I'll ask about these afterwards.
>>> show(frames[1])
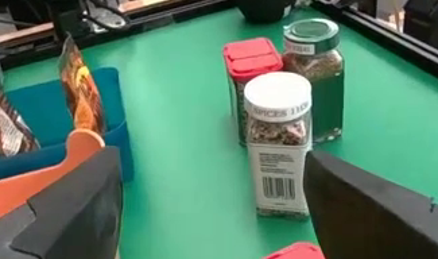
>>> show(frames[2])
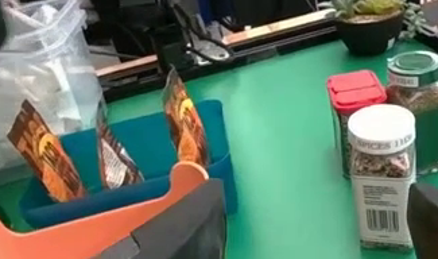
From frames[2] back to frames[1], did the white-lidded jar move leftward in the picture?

yes

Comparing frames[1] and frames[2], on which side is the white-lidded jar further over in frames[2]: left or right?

right

